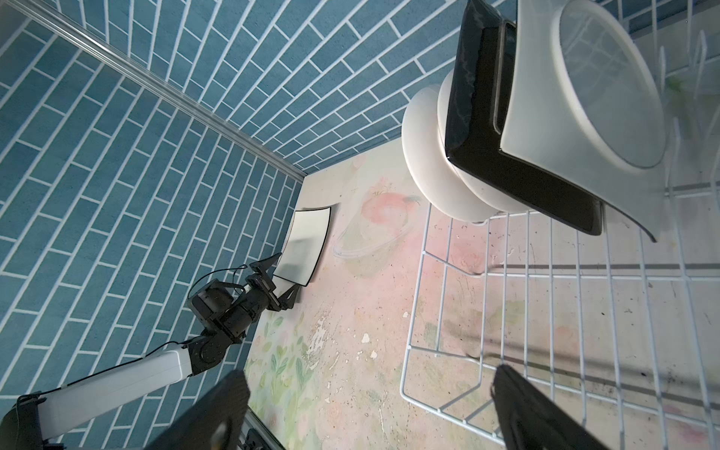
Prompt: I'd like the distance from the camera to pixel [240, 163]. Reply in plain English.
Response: Estimated at 86.9 cm.

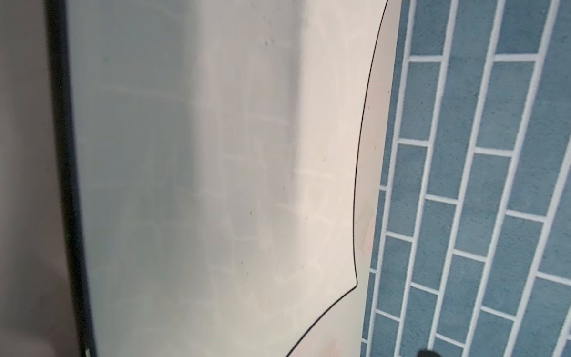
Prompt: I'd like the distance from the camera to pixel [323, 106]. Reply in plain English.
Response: Estimated at 20.9 cm.

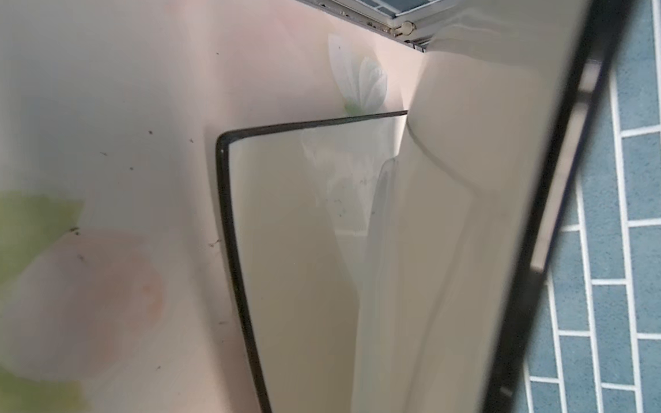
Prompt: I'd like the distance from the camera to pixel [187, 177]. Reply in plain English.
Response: Estimated at 15.6 cm.

